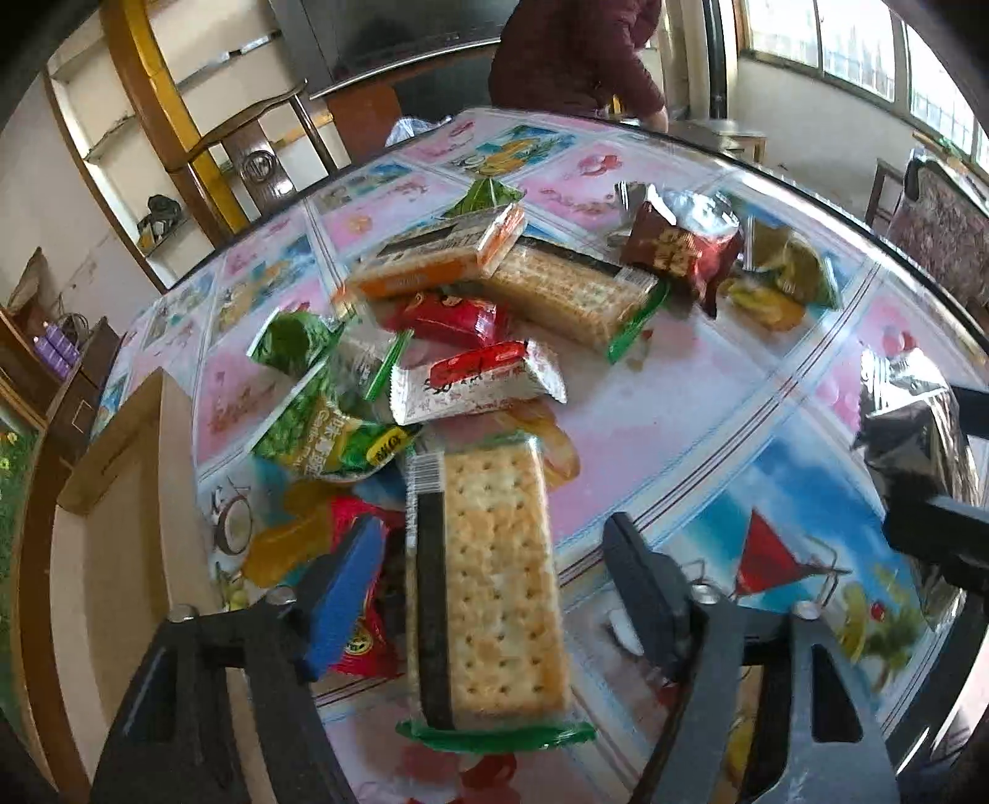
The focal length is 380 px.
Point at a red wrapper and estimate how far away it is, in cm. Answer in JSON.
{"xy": [437, 316], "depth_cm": 18.0}
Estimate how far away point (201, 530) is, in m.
0.158
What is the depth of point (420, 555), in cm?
10.7
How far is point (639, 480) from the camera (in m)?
0.131
